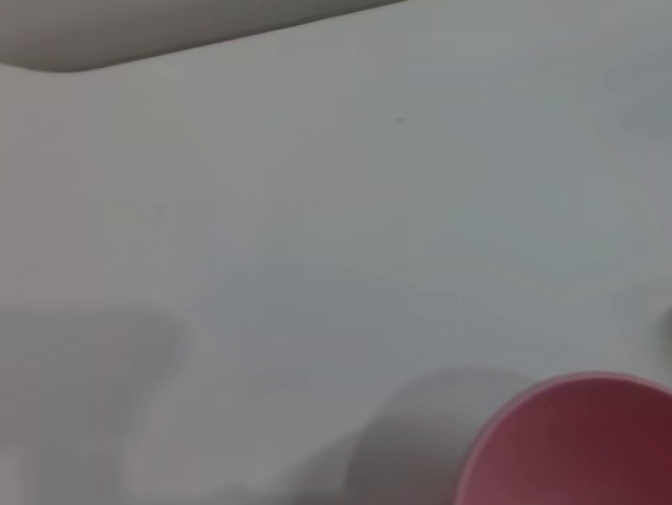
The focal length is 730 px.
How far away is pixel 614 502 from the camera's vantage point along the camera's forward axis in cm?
29.3

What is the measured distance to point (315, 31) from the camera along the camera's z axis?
425 millimetres

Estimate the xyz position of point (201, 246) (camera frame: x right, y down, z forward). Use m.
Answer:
(-0.062, -0.003, 0.331)

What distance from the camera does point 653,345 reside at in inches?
14.61

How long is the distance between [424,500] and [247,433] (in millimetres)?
77

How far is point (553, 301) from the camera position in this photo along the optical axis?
1.207ft

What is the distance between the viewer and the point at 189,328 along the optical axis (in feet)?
1.01

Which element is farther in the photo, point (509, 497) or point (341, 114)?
point (341, 114)

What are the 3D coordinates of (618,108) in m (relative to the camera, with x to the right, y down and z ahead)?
(0.175, -0.090, 0.457)

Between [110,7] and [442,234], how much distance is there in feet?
0.68

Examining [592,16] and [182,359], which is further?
[592,16]

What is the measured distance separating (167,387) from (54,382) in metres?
0.04

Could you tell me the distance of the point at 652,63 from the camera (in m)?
0.49

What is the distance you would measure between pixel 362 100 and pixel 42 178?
0.569 feet

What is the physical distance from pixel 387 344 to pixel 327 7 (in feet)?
0.78

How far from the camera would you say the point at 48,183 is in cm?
32.8

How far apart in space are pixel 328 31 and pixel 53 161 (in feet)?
0.59

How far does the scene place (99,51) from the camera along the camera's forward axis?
1.305ft

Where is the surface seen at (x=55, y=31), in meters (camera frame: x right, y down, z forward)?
(-0.144, -0.113, 0.372)

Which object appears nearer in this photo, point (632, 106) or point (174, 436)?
point (174, 436)

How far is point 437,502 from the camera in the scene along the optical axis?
302 millimetres
